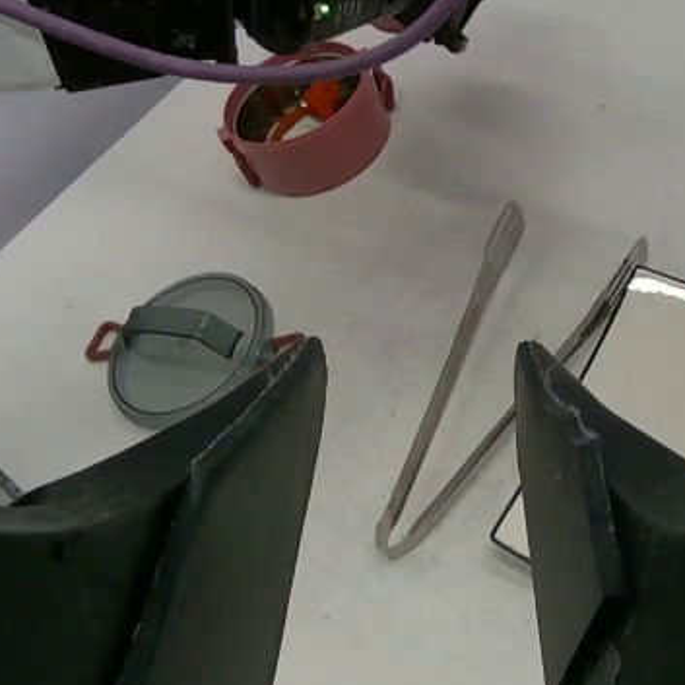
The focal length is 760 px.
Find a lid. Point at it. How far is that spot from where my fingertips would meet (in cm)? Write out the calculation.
Where the fingertips would meet: pixel (418, 358), depth ≈ 14.9 cm
Lid: pixel (185, 348), depth ≈ 61.1 cm
Ahead = object depth − fingertip depth = 61.1 − 14.9 = 46.2 cm
Right of the fingertips ≈ -20.8 cm
Down from the fingertips ≈ 4.4 cm
Straight-line distance = √(ahead² + right² + down²) = √(46.2² + (-20.8)² + 4.4²) = 50.9 cm
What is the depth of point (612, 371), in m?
0.50
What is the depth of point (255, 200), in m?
0.73
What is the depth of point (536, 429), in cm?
11.6
